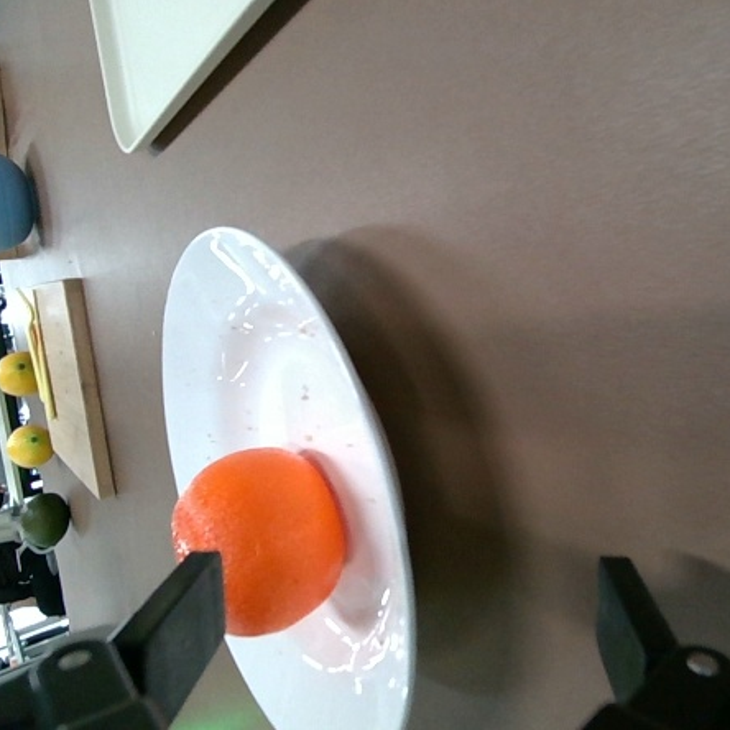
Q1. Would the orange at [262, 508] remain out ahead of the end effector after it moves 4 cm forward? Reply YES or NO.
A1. YES

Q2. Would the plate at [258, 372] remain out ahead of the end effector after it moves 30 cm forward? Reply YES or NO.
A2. NO

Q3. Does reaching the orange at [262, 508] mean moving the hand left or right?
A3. left

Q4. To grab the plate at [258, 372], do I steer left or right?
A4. left

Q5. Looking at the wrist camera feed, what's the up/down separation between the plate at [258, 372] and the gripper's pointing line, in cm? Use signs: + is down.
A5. -2.7

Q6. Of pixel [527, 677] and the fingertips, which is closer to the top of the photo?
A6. the fingertips

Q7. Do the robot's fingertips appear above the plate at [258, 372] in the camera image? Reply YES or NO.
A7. NO

